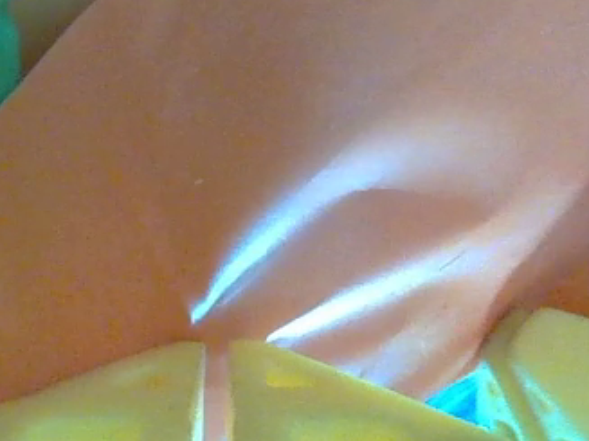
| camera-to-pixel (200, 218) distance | 81 mm |
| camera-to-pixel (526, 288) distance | 167 mm |
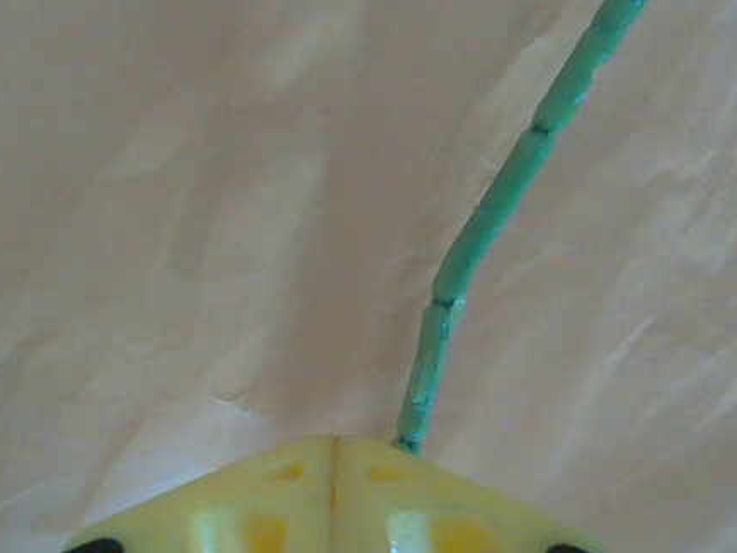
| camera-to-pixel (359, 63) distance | 89 mm |
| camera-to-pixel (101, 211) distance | 81 mm |
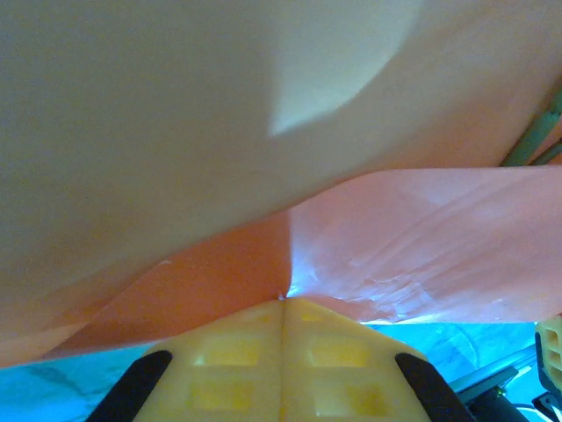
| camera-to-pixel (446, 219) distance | 107 mm |
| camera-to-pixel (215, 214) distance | 66 mm |
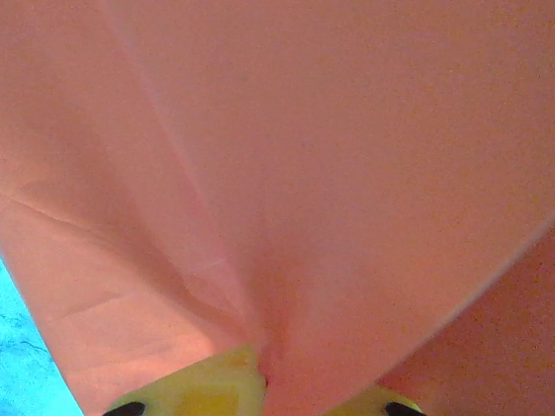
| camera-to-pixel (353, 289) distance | 88 mm |
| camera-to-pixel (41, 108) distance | 109 mm |
